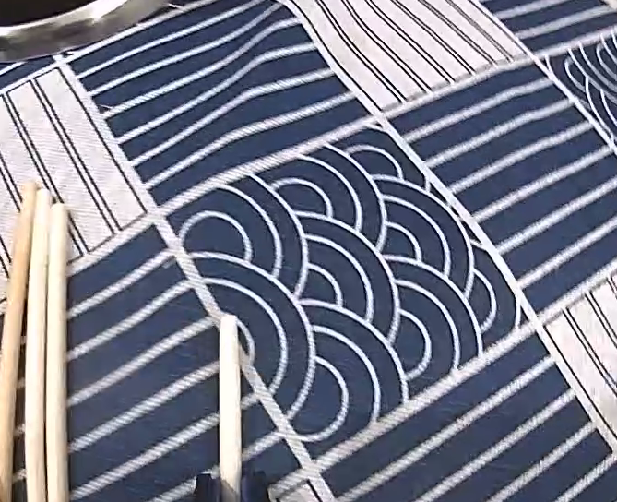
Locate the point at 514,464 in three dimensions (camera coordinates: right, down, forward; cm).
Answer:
(5.4, 5.1, 13.1)

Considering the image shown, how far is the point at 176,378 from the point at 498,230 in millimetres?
98

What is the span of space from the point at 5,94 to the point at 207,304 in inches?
4.05

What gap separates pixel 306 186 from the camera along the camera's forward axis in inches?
6.22

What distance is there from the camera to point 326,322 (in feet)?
0.466

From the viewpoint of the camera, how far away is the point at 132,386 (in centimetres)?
13.0

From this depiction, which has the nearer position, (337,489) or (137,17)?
(337,489)

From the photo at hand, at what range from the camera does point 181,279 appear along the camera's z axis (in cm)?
14.3

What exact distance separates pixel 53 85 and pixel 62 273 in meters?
0.070

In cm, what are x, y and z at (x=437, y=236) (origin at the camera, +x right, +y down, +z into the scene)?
(3.6, -0.5, 15.6)

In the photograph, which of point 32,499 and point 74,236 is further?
point 74,236

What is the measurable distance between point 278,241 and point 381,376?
44 millimetres

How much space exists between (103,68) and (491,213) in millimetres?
128

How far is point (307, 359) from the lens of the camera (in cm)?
13.8

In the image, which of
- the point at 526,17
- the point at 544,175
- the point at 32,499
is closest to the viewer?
the point at 32,499

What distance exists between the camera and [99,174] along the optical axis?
0.155 m

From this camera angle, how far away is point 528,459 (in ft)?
0.434

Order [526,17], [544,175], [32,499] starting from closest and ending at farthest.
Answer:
[32,499]
[544,175]
[526,17]

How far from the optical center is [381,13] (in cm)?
19.3

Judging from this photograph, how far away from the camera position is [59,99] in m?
0.165

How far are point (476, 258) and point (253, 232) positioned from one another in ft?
0.202

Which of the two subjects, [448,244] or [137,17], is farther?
[137,17]

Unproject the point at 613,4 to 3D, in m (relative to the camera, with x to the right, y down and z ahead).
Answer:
(0.144, -0.119, 0.219)
